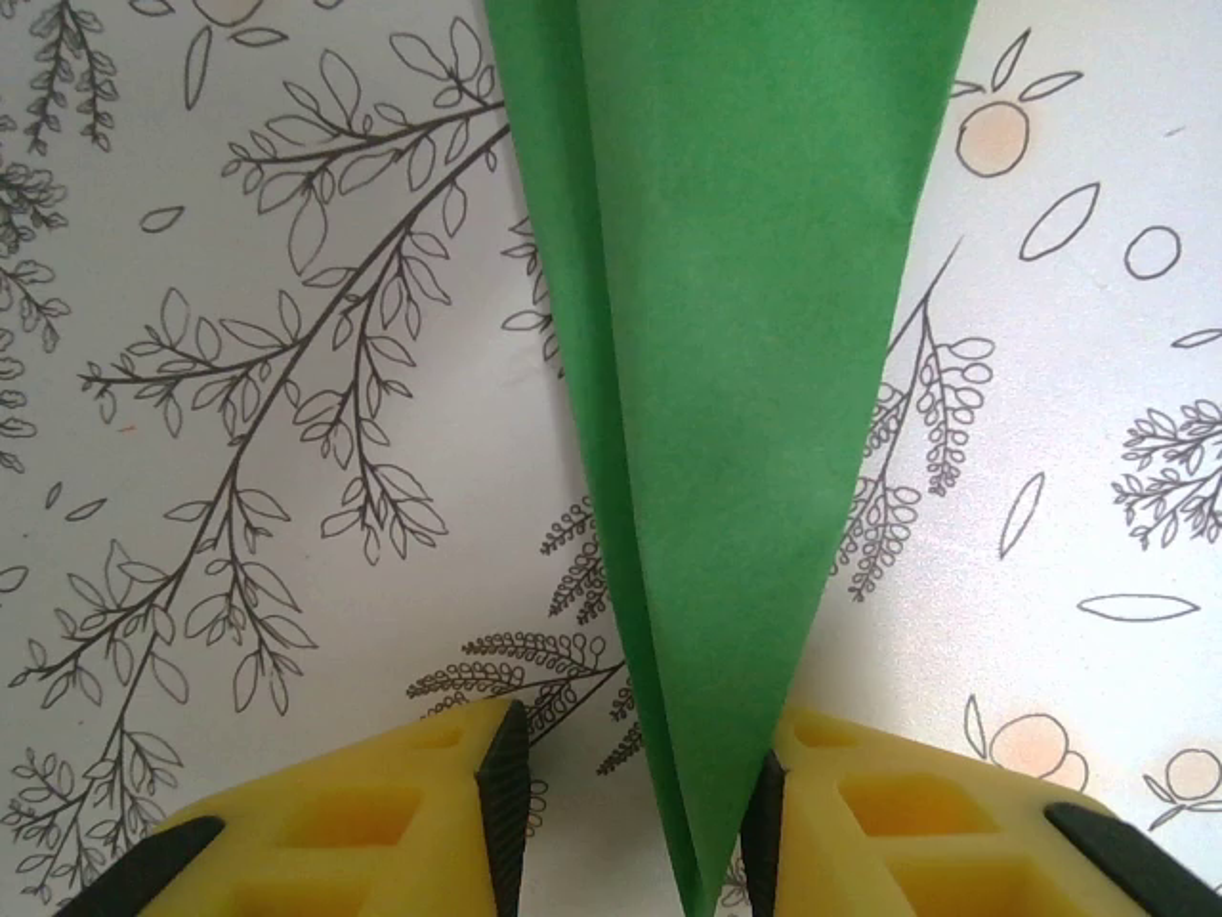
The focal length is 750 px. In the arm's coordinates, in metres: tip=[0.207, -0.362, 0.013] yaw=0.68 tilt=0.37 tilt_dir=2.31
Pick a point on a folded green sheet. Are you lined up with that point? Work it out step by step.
Folded green sheet: at (745, 287)
Spot straight below the gripper: (631, 732)
Gap right in the picture ≈ 0.014 m
Gap up in the picture ≈ 0.053 m
Picture right, in the arm's axes = (cos(yaw), sin(yaw)) = (cos(0.68), sin(0.68)) = (0.778, 0.629)
Picture up, in the arm's axes = (-sin(yaw), cos(yaw)) = (-0.629, 0.778)
Move = gap right × picture right + gap up × picture up = 0.014 × (0.778, 0.629) + 0.053 × (-0.629, 0.778) = (-0.022, 0.050) m
Goal = tip + move = (0.207, -0.362) + (-0.022, 0.050) = (0.185, -0.312) m
Length of the move = √((-0.022)² + 0.050²) = 0.055 m
Lined up (within 0.02 m)? 0.055 ≥ 0.02, so no
